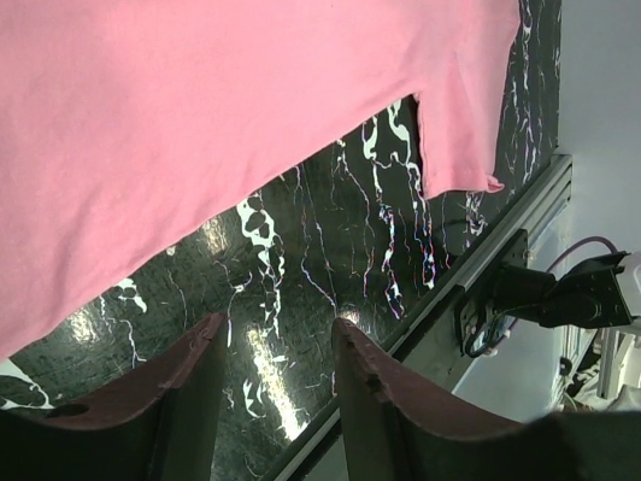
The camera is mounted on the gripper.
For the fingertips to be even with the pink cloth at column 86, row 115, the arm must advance 0.105 meters.
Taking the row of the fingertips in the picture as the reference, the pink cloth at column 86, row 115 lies above it.
